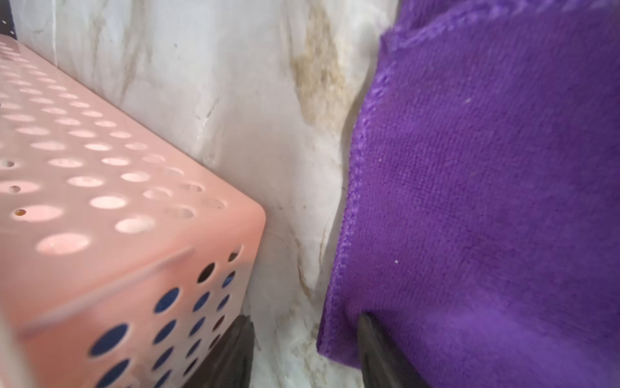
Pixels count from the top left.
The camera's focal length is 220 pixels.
(1) Break down the path from the hand to the pink perforated basket at (100, 188) into its three gripper-frame parts. Report lengths in centimetres. No need to be exact. Reply in plain English.
Solution: In the end effector's own frame, reaching the pink perforated basket at (100, 188) takes a move of 6 centimeters to the left, 6 centimeters up and 0 centimeters forward.
(2) What vertical jog, in the end effector's frame, puts the fingertips in line with the cloth at (486, 168)? Report lengths in centimetres. No need to be exact. Reply in plain English.
Solution: In the wrist camera image, the vertical offset of the cloth at (486, 168) from the gripper's pointing line is 7 centimeters up.
(3) Lateral offset, tool tip to the cloth at (486, 168)? Report lengths in centimetres. No need to be exact. Reply in plain English.
Solution: Relative to the jaws, the side-to-side position of the cloth at (486, 168) is 5 centimeters to the right.
(4) depth of the cloth at (486, 168)
Report lengths in centimetres. No need to be exact. Reply in plain English.
Solution: In camera coordinates, the cloth at (486, 168) has a depth of 6 centimeters.
